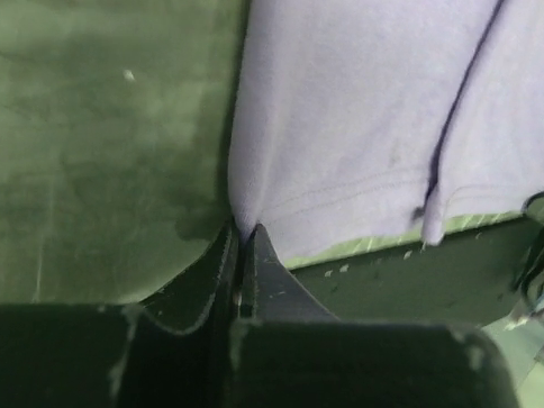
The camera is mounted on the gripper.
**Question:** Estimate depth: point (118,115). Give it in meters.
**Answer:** 0.112

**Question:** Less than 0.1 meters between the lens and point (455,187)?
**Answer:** No

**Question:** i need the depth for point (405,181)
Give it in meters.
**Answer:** 0.202

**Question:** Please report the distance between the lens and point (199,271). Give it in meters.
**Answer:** 0.099

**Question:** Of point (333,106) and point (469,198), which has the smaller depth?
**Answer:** point (333,106)

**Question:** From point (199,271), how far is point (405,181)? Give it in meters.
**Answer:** 0.130

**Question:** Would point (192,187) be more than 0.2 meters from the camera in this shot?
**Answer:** No

